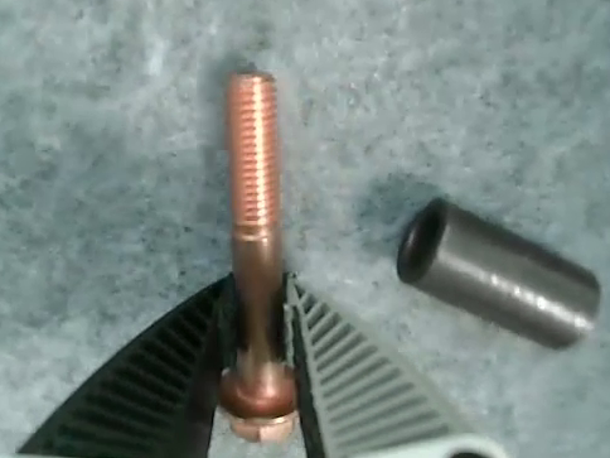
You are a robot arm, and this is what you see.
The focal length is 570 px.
Could you tell me the width of the black sleeve at x=498, y=274? I need it in cm.
1.7 cm
how far apart the copper bolt at x=252, y=173 and the black sleeve at x=498, y=274
A: 10.1 cm B: 43.6 cm C: 21.0 cm D: 4.9 cm
D: 4.9 cm
